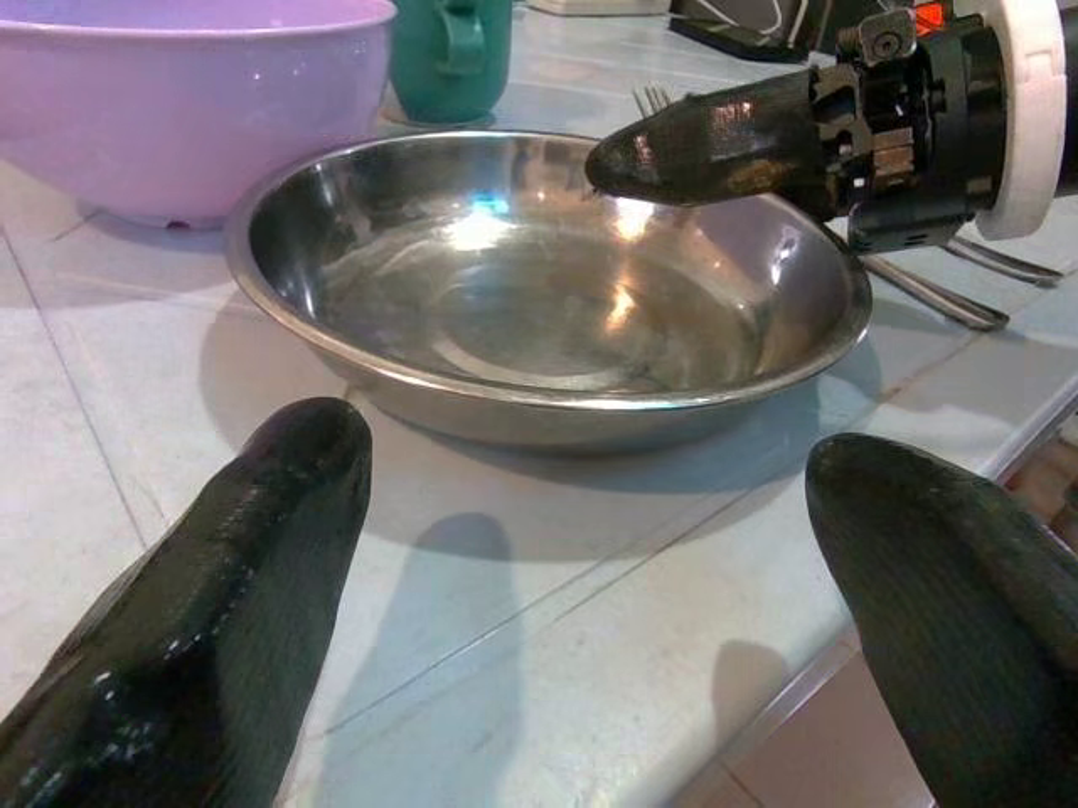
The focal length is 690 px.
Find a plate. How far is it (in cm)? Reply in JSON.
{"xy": [556, 287], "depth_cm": 21.6}
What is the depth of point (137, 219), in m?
0.220
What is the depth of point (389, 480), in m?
0.147
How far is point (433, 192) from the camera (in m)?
0.226
